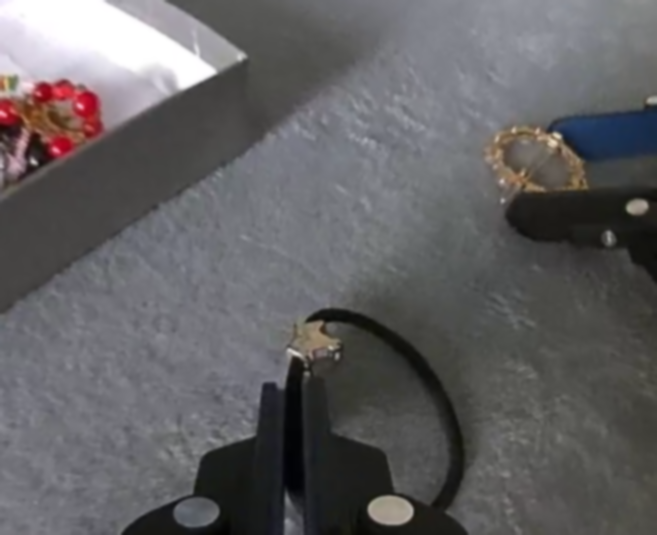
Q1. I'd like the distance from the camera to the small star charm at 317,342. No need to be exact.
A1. about 140 mm

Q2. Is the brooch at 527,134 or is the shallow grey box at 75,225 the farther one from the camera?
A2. the brooch

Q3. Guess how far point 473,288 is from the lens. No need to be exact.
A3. about 159 mm

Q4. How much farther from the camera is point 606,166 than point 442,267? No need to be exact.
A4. about 39 mm

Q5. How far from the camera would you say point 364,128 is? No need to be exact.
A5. about 201 mm

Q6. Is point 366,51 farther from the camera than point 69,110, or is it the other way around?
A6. point 366,51

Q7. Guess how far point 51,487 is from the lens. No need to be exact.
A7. about 113 mm

